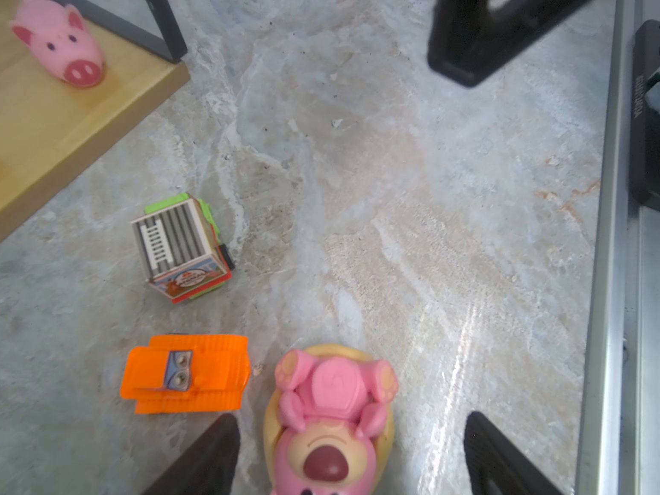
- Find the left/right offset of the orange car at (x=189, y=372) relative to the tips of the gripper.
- 2.4 in left, more or less.
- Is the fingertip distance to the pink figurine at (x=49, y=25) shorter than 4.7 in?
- no
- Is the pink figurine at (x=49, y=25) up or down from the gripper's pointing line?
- In gripper coordinates, the vertical direction toward the pink figurine at (x=49, y=25) is up.
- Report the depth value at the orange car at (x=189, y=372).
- The orange car at (x=189, y=372) sits about 4.4 in away.
